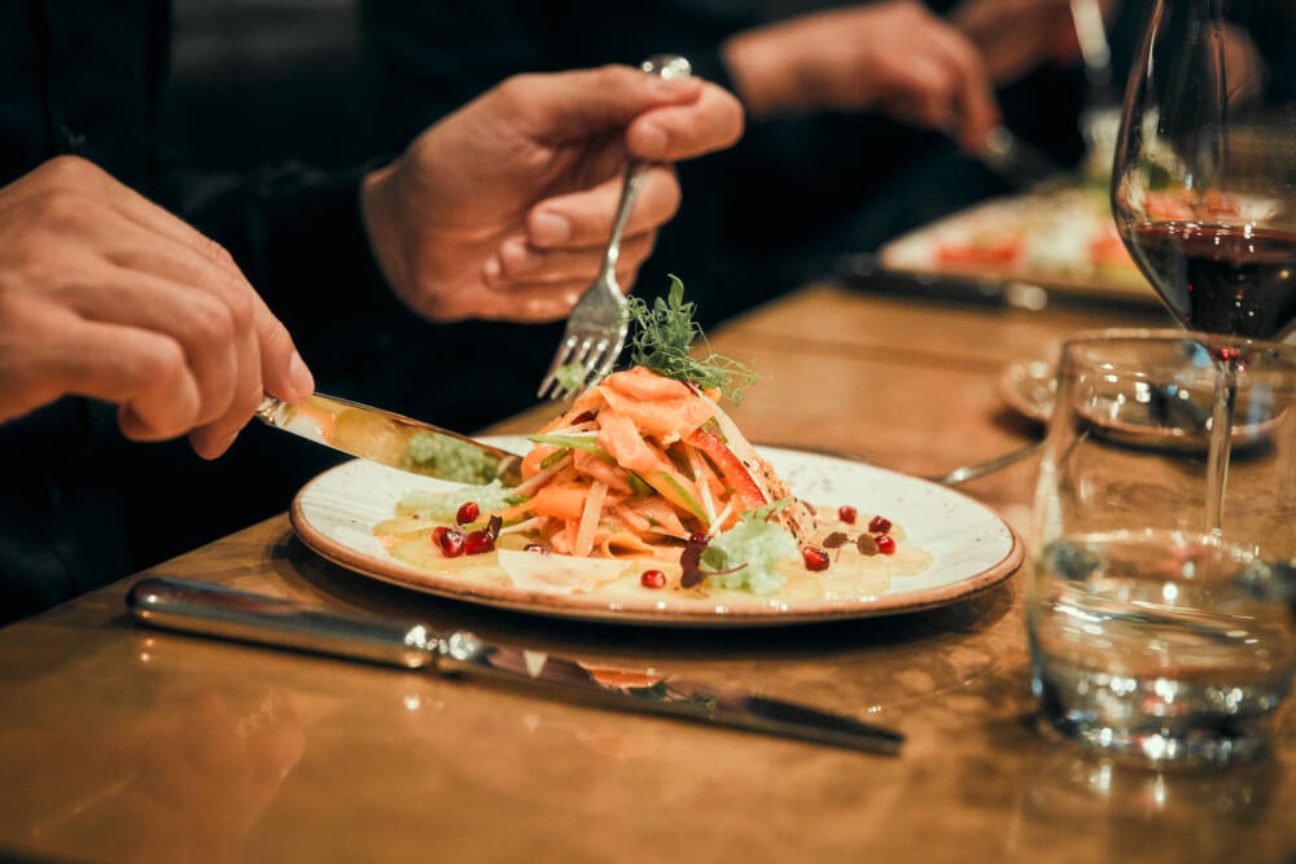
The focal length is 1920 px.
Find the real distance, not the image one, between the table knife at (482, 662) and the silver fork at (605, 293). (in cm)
approx. 27.2 cm
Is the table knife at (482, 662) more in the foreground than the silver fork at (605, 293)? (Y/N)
Y
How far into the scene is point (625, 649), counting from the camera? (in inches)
approx. 20.1 in
